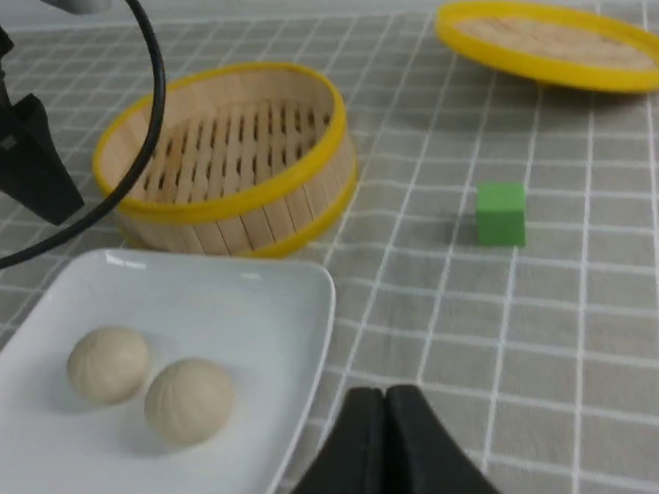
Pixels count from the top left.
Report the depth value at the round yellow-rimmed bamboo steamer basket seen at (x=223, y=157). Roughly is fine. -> Roughly 60 cm from the viewpoint.
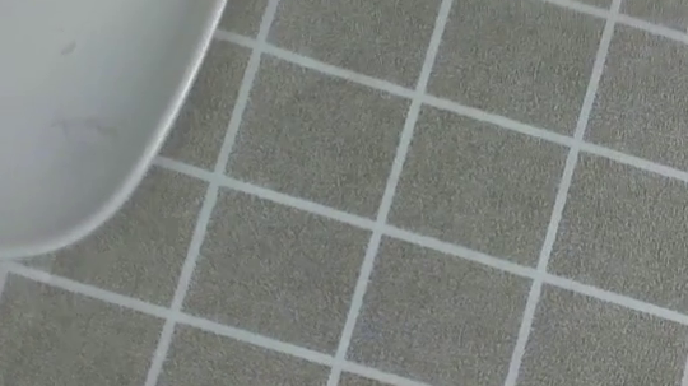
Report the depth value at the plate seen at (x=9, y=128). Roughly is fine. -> Roughly 33 cm from the viewpoint.
